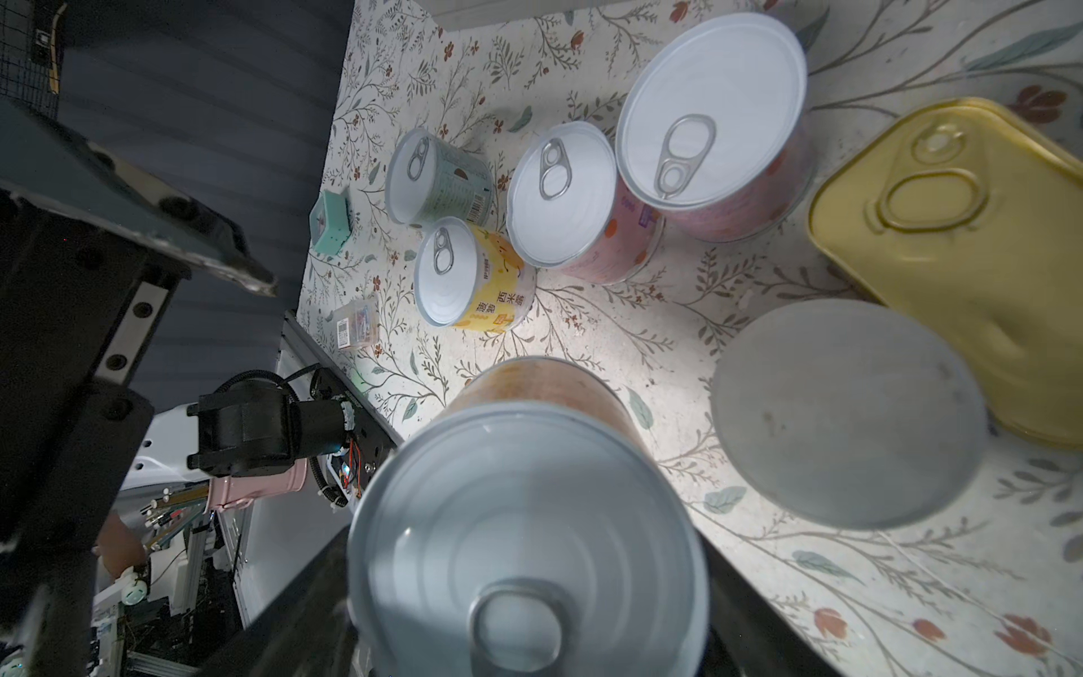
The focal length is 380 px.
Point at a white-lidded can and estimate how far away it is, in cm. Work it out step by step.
Pixel: (716, 156)
Endpoints: (616, 138), (802, 121)
Size in pixels = sqrt((802 - 616)^2 + (138 - 121)^2) = 187 px
Real size ≈ 7.5 cm
Distance = focal length * real size / size in pixels = 380 * 7.5 / 187 = 15.2 cm
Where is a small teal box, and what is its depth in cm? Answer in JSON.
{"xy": [329, 224], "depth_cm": 50.3}
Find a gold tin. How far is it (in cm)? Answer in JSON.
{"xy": [949, 217], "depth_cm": 11.9}
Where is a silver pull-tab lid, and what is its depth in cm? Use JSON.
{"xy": [678, 167], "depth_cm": 16.6}
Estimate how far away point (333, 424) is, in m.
0.447
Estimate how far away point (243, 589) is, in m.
0.743
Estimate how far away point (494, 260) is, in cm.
26.3
